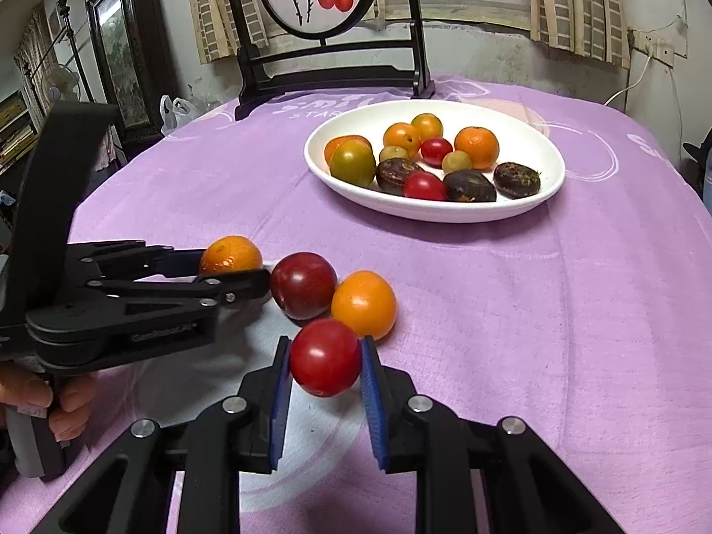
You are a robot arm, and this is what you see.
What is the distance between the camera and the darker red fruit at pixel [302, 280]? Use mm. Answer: I'd estimate 165 millimeters.
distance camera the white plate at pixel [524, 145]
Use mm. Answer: Around 267 millimeters.
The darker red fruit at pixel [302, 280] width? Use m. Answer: 0.04 meters or so.
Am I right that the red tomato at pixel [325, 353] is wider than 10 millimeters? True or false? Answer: true
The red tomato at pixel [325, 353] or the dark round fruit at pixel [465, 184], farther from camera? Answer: The dark round fruit is further away.
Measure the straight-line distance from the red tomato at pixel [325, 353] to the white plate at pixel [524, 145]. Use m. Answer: 0.31 meters
